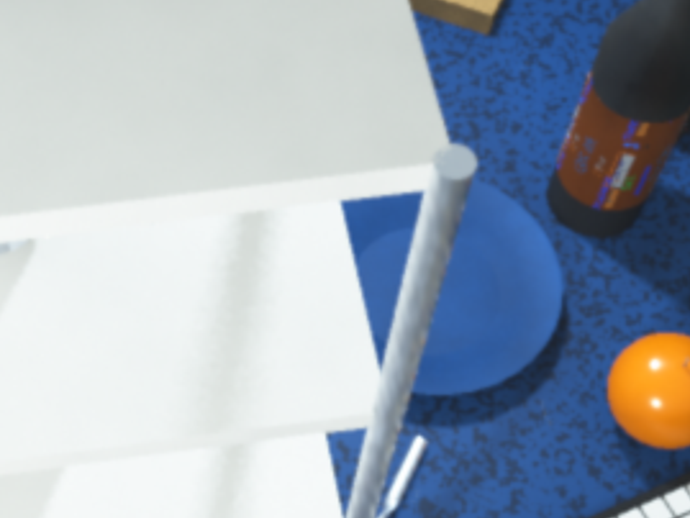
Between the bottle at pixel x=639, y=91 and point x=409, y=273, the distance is 529 mm.
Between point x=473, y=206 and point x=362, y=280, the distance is 111 mm.
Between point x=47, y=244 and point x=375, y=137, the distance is 241 mm.
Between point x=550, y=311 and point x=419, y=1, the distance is 326 mm.
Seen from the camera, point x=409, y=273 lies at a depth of 516 mm.
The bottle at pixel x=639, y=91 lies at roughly 999 mm from the camera.
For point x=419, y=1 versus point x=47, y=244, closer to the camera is point x=47, y=244.
